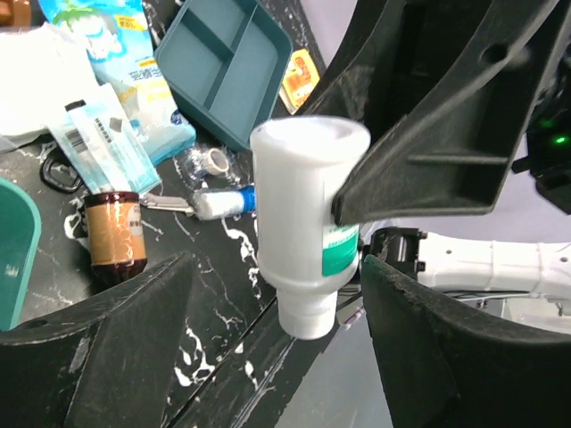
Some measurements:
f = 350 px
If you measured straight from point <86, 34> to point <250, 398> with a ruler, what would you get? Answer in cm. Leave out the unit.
41.5
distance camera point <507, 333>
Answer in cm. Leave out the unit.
6.7
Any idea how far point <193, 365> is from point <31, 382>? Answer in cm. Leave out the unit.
33.6
